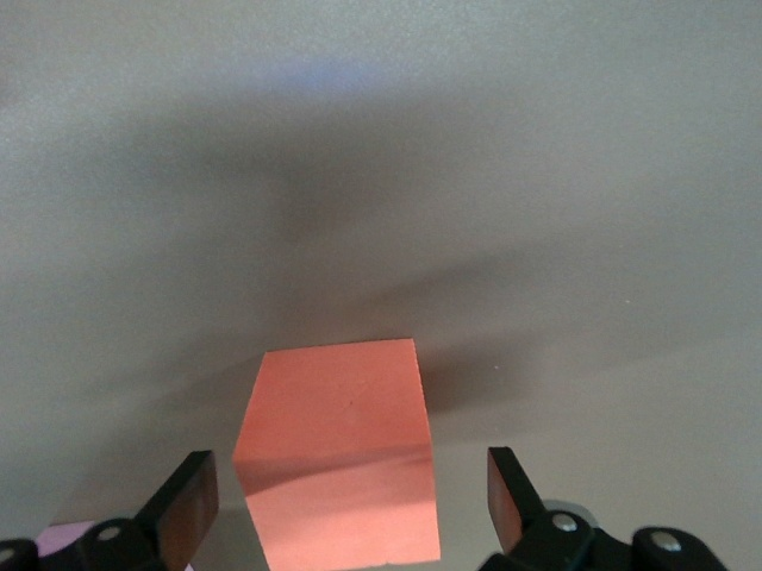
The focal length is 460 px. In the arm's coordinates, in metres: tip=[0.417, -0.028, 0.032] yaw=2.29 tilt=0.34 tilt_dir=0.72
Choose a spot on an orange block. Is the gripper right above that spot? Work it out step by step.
Orange block: at (339, 459)
Going straight down, the gripper lands at: (353, 454)
Error right in the image ≈ -0.003 m
Error up in the image ≈ 0.015 m
Image right, in the arm's axes = (cos(yaw), sin(yaw)) = (cos(2.29), sin(2.29)) = (-0.659, 0.752)
Image up, in the arm's axes = (-sin(yaw), cos(yaw)) = (-0.752, -0.659)
Move = error right · image right + error up · image up = -0.003 · (-0.659, 0.752) + 0.015 · (-0.752, -0.659) = (-0.009, -0.012) m
Target = tip + move = (0.417, -0.028) + (-0.009, -0.012) = (0.408, -0.040) m
Length of the move = √((-0.009)² + (-0.012)²) = 0.015 m
Lined up (within 0.02 m)? 0.015 < 0.02, so yes
